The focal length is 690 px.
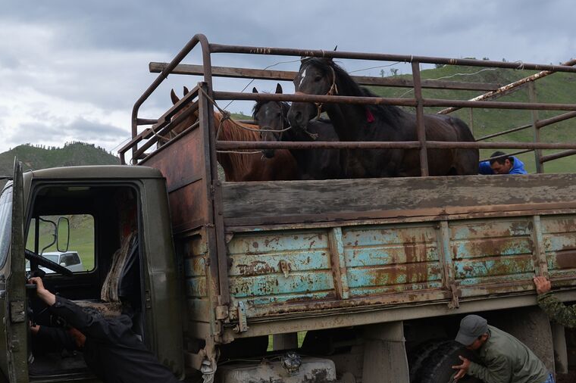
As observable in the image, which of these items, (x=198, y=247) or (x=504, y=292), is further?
(x=504, y=292)

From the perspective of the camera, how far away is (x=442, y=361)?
5.61 metres

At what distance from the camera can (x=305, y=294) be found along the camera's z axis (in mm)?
4851

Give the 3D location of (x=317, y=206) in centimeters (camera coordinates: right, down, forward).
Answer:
(20, 11, 500)

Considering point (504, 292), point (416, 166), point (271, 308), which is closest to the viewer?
point (271, 308)

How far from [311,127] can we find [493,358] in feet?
8.82

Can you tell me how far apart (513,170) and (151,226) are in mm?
4149

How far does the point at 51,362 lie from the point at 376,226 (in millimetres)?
2540

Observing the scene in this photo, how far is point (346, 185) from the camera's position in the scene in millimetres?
5170

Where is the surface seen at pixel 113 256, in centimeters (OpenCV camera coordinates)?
(-143, 53, 552)

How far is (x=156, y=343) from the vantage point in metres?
4.69

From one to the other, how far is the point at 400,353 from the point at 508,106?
236cm

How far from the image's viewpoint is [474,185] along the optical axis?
18.9ft

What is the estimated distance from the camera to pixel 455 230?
219 inches

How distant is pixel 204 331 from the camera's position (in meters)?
4.71

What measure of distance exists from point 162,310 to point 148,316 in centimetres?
11

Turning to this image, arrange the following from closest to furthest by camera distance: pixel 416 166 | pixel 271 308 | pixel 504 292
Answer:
pixel 271 308, pixel 504 292, pixel 416 166

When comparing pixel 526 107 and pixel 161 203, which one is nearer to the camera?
pixel 161 203

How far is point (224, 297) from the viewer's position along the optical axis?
178 inches

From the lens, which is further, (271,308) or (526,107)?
(526,107)

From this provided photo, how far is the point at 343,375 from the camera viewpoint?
5.58 m

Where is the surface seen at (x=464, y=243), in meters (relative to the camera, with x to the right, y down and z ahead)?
(1.38, 0.41, 5.56)

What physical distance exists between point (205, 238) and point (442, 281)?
6.36 feet
